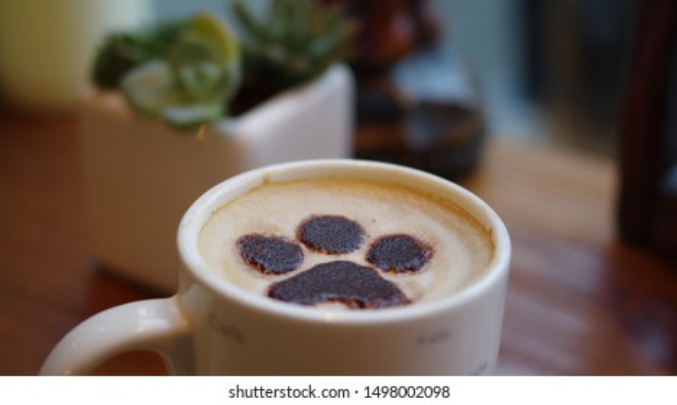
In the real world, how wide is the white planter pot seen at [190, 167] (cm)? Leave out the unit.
8.4
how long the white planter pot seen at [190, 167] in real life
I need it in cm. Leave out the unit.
12.2
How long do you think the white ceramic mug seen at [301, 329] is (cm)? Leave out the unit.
11.2
